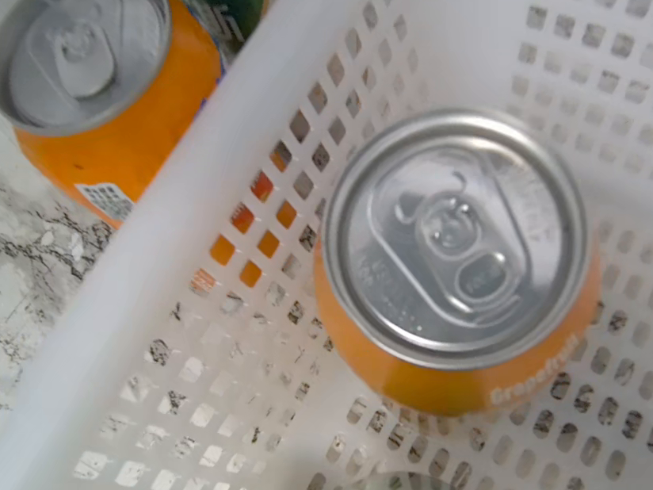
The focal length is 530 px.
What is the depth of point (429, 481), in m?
0.199
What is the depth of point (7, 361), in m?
0.247
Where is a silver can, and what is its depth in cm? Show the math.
Position in the image: (453, 271)
Edges: (422, 116), (484, 409)
Apparent size = sqrt((484 - 422)^2 + (409 - 116)^2) = 299 px
Real size ≈ 5.9 cm
Distance from the camera = focal length * real size / apparent size = 530 * 5.9 / 299 = 10.5 cm
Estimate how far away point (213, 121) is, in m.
0.131
